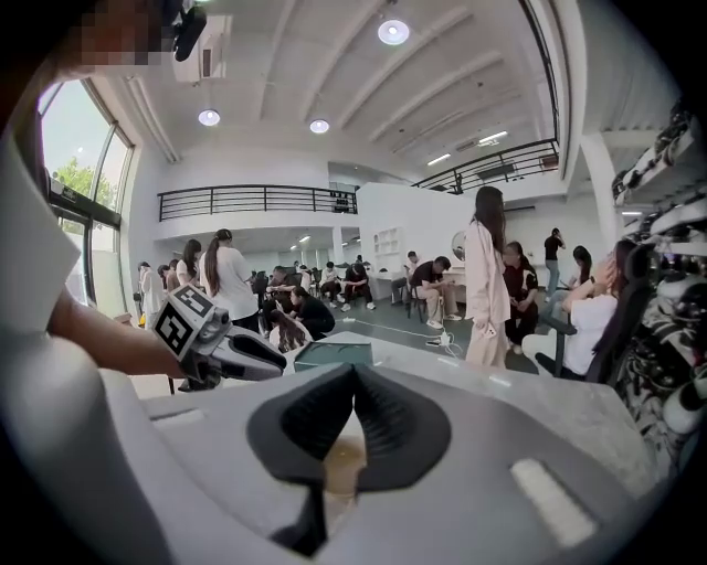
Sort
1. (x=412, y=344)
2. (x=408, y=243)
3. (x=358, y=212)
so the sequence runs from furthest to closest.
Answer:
(x=358, y=212), (x=408, y=243), (x=412, y=344)

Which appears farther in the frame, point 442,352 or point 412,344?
point 412,344

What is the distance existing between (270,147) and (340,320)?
600.1 centimetres

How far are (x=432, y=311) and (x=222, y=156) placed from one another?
7.15 meters

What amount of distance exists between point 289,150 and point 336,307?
5512 millimetres

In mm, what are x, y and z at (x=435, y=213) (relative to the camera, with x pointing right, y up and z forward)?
(1857, 1541, 3384)

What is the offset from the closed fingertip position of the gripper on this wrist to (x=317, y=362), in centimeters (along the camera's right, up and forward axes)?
(-11.0, -21.2, 40.2)

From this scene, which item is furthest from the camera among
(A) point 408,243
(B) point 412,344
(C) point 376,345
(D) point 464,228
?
(A) point 408,243

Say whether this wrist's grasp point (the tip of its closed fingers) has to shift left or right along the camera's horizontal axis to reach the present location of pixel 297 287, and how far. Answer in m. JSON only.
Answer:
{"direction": "left", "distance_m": 0.784}

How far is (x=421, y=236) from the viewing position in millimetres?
3761

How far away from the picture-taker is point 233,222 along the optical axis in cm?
404.8

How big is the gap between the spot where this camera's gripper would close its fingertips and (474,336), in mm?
1307

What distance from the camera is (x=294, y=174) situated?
4.88 metres

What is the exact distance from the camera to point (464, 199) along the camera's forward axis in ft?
9.26

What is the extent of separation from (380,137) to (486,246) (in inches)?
292.25

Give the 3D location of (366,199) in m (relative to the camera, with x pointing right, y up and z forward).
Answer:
(0.422, 2.726, 5.153)

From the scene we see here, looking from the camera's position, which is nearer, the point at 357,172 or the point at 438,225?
the point at 438,225

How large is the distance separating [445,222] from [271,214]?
471.7cm

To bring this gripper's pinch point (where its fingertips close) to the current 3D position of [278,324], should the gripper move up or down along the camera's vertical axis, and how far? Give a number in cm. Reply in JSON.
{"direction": "down", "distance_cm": 39.3}

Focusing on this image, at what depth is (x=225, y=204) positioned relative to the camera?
12.967ft

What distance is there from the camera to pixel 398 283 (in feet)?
12.72

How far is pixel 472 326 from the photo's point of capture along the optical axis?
227.1cm

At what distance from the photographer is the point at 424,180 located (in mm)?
5031

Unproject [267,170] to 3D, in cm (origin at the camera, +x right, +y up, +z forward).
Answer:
(-276.1, 360.5, 445.7)

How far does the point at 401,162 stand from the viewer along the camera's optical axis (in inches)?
267.07

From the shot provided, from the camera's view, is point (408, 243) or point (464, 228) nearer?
point (464, 228)

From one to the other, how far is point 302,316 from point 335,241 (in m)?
3.85
